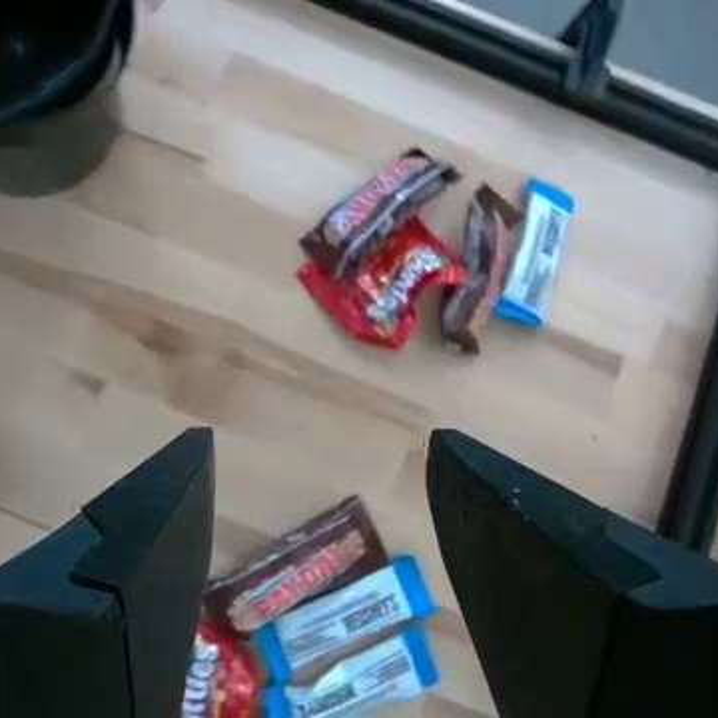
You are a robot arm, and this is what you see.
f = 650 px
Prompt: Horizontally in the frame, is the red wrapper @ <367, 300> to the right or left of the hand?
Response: right

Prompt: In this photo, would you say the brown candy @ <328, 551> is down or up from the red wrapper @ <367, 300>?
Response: down

